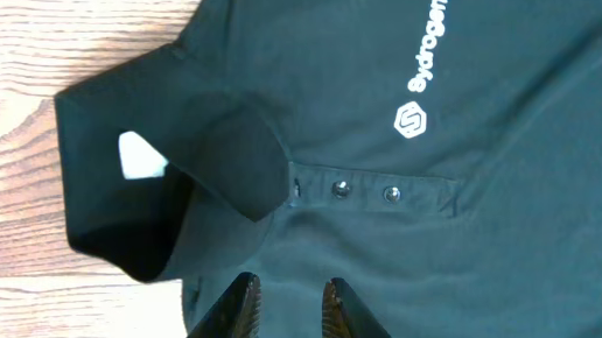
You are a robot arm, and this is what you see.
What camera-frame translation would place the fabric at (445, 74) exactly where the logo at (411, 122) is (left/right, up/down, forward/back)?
left: 0.022m, down: 0.034m, forward: 0.006m
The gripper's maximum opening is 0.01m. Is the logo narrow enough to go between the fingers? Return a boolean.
false
